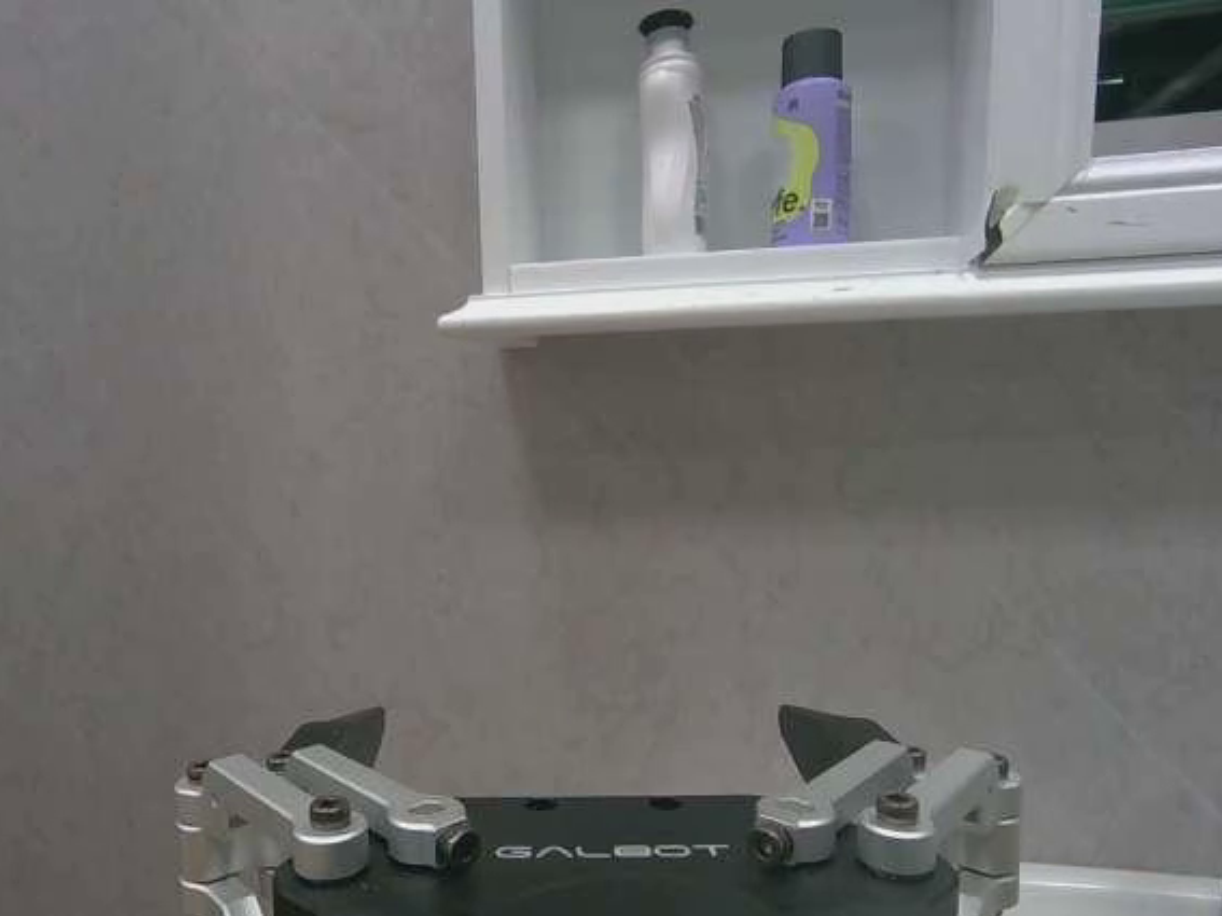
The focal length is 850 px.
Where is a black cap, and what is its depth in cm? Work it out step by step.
Location: (811, 54)
Edge pixels: (783, 57), (841, 57)
Size in pixels = 841 - 783 = 58 px
Actual size ≈ 3.2 cm
Distance from the camera = focal length × actual size / size in pixels = 850 × 3.2 / 58 = 46.9 cm
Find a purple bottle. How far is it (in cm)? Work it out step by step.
Location: (811, 203)
Edge pixels: (783, 136), (850, 136)
Size in pixels = 850 - 783 = 67 px
Actual size ≈ 3.7 cm
Distance from the camera = focal length × actual size / size in pixels = 850 × 3.7 / 67 = 46.9 cm
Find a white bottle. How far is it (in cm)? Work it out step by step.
Location: (673, 80)
Edge pixels: (643, 131), (703, 130)
Size in pixels = √((703 - 643)² + (131 - 130)²) = 60 px
Actual size ≈ 3.6 cm
Distance from the camera = focal length × actual size / size in pixels = 850 × 3.6 / 60 = 51.0 cm
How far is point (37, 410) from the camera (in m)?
0.71
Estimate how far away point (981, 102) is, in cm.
44.0
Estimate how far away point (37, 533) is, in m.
0.72
